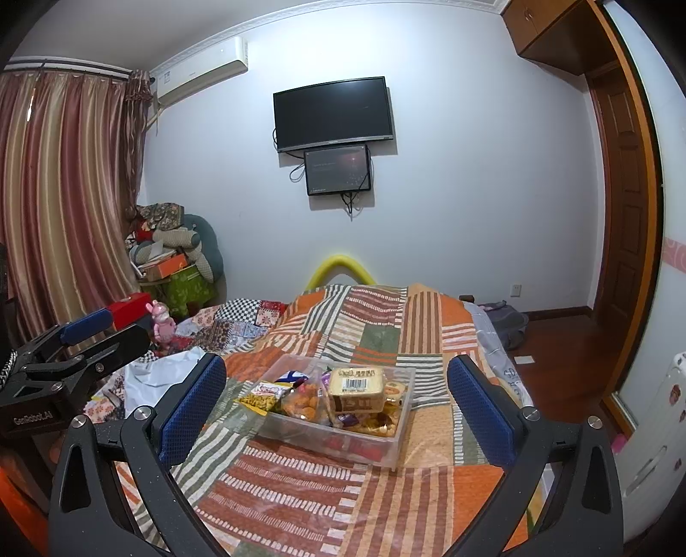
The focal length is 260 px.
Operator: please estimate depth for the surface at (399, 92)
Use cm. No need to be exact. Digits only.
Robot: 130
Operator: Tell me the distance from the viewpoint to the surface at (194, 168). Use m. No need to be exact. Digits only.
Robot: 1.68
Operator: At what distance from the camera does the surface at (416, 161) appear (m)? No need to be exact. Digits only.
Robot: 1.44
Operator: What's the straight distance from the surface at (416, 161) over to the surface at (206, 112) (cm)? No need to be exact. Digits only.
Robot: 158
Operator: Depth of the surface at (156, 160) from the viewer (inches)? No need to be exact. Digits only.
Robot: 67
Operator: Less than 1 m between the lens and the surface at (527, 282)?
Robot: no
